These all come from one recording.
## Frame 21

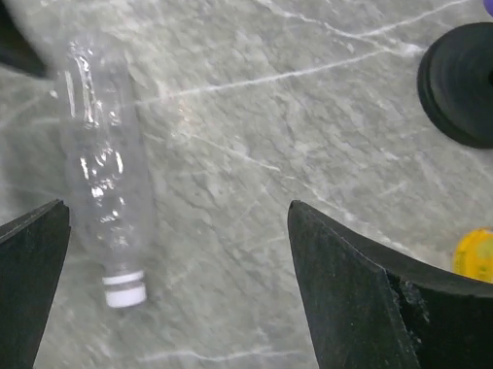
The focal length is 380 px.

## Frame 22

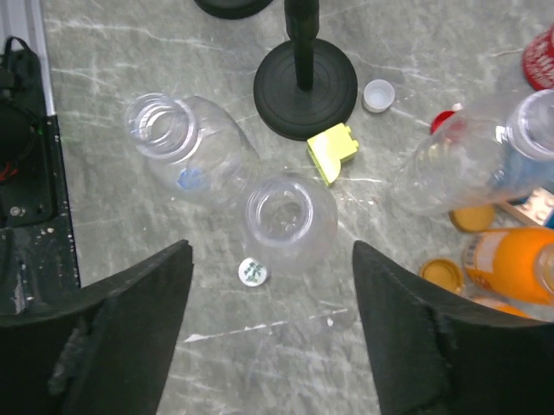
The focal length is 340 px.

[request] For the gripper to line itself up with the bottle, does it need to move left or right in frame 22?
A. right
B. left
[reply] A
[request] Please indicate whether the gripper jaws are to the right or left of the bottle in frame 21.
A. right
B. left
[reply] A
